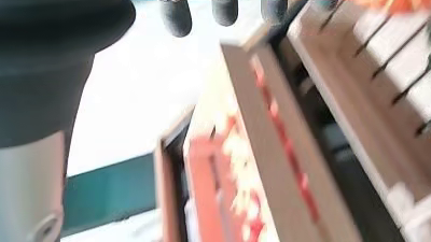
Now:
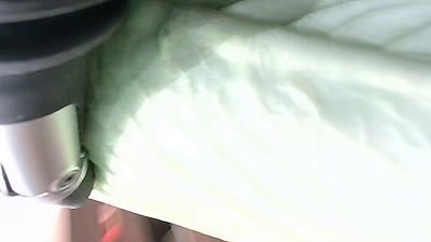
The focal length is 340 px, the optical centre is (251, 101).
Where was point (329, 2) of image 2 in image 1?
out of view
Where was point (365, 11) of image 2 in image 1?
out of view
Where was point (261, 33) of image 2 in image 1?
out of view
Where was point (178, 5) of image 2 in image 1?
out of view
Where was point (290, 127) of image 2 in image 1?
out of view
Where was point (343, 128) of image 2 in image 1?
out of view
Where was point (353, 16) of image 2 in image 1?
out of view
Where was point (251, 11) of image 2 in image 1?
out of view
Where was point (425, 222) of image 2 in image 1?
out of view
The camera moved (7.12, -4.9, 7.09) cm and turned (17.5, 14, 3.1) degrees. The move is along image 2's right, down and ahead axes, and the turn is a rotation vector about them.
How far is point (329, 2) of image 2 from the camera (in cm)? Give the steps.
In image 1: out of view, so can't triangulate
Depth by eye ~ 7.3 cm
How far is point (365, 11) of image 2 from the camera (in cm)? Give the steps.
In image 1: out of view, so can't triangulate
Depth by eye ~ 7.0 cm
